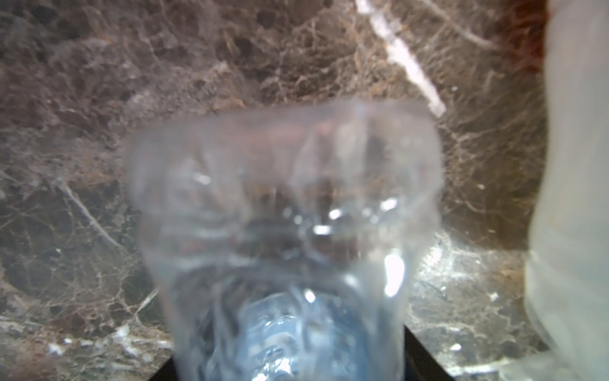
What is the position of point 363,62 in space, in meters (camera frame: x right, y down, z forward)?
(0.023, -0.041, 0.077)

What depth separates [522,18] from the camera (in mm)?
71

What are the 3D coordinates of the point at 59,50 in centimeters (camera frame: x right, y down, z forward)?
(-9.0, -4.7, 8.0)

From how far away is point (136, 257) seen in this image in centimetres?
10.0

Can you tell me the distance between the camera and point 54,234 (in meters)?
0.099

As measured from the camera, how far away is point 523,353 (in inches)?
4.13

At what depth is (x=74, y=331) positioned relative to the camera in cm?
11.3

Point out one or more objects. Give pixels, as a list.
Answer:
- clear bottle (283,204)

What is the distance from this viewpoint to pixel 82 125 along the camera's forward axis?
3.42 inches

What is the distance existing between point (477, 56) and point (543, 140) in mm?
40

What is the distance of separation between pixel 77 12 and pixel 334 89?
0.318 feet

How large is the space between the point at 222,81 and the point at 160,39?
0.084 ft

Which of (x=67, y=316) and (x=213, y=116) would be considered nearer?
(x=213, y=116)

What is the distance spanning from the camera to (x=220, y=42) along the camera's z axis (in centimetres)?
7.8

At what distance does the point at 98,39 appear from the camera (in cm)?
7.9

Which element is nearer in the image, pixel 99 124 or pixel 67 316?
pixel 99 124
